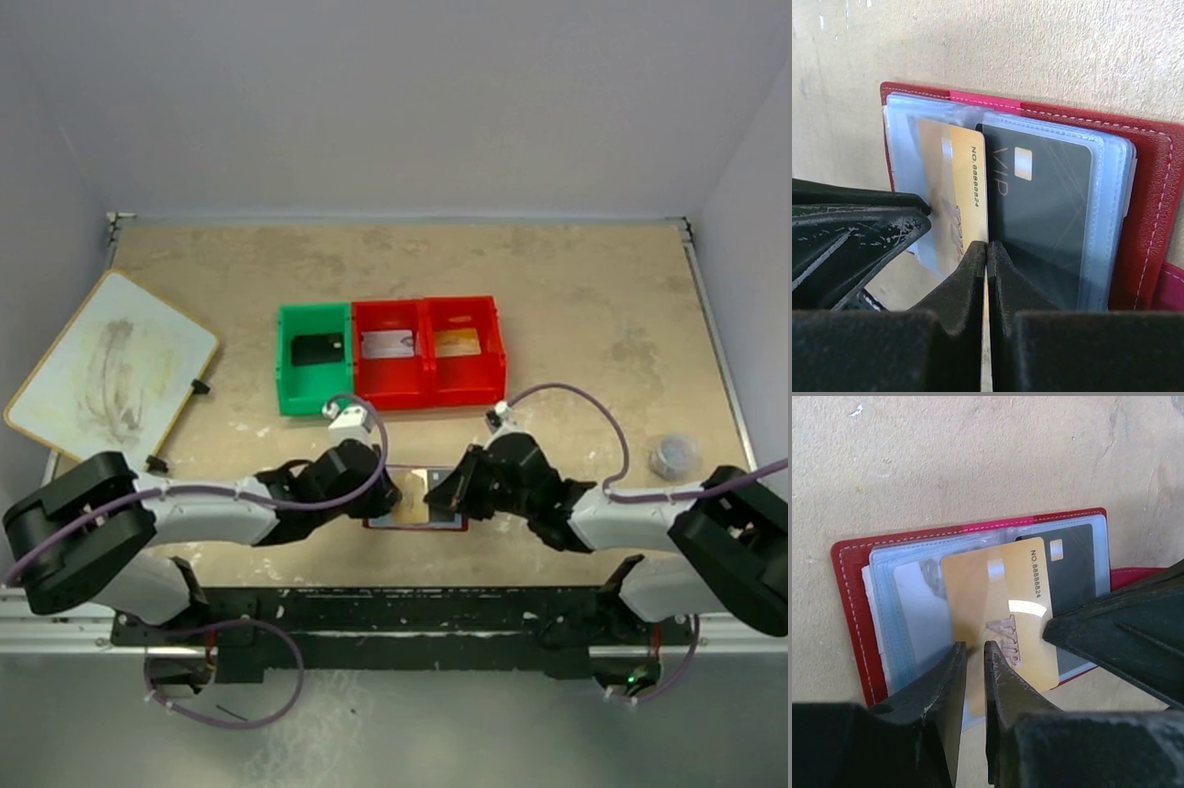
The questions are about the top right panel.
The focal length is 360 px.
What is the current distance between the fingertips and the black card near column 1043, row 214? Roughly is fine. Approx. 0.03 m
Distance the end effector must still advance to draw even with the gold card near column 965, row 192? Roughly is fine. Approx. 0.02 m
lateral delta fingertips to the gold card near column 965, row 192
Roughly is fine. Left 0.01 m
